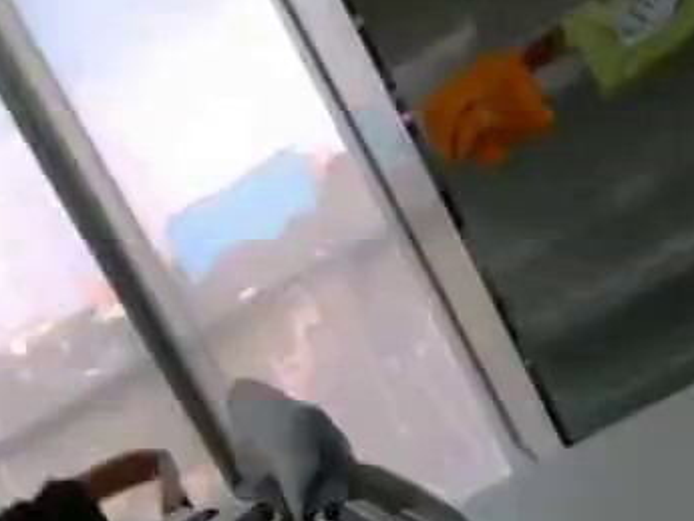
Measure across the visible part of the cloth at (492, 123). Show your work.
Actual span ≈ 14.5 cm
Opposite edges: (459, 75), (510, 149)
Apparent span = √((510 − 459)² + (149 − 75)²) = 90 px
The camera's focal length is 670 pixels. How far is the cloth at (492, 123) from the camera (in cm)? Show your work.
Depth = focal length × actual span / apparent span = 670 × 14.5 / 90 = 107.9 cm
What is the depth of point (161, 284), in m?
1.77
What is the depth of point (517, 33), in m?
1.41
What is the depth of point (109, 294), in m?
1.80
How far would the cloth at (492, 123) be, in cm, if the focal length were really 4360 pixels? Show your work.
Depth = focal length × actual span / apparent span = 4360 × 14.5 / 90 = 702.4 cm
